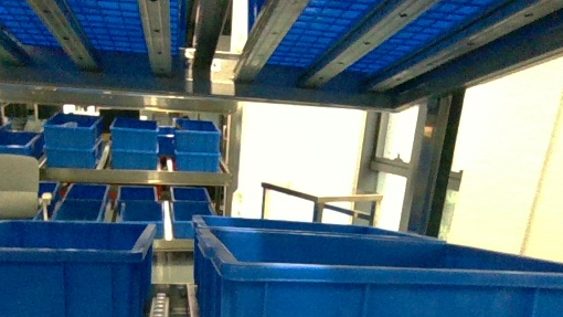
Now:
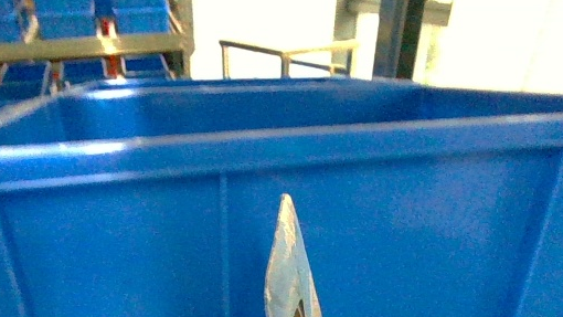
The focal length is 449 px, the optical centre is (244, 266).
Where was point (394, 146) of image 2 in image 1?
[450, 279]
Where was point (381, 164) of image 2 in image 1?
[442, 287]
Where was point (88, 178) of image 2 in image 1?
[311, 280]
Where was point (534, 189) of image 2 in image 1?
[522, 309]
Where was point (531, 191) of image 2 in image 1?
[521, 310]
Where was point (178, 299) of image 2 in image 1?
out of view
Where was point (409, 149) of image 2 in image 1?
[457, 281]
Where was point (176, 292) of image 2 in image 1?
out of view
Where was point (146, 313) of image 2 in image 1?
out of view
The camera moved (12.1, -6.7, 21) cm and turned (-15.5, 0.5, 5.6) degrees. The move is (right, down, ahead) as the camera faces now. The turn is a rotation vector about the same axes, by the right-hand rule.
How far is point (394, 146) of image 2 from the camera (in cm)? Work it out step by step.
In image 1: (450, 279)
Lens distortion: small
Corrected for the turn = (450, 279) rotated by (15.5, -0.5, -5.6) degrees = (447, 135)
Parallax in x = 447 - 394 = 53 px
Pixels from centre = 447 - 244 = 203 px
Depth = (focal length · move right - pixels from centre · move ahead) / parallax = (449 · 12.1 - 203 · 21) / 53 = (5432.9 - 4263) / 53 = 1169.9 / 53 = 22.1 cm
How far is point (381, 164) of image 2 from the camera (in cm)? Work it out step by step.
In image 1: (442, 287)
Lens distortion: small
Corrected for the turn = (442, 287) rotated by (15.5, -0.5, -5.6) degrees = (438, 144)
Parallax in x = 438 - 381 = 57 px
Pixels from centre = 438 - 244 = 194 px
Depth = (focal length · move right - pixels from centre · move ahead) / parallax = (449 · 12.1 - 194 · 21) / 57 = (5432.9 - 4074) / 57 = 1358.9 / 57 = 23.8 cm
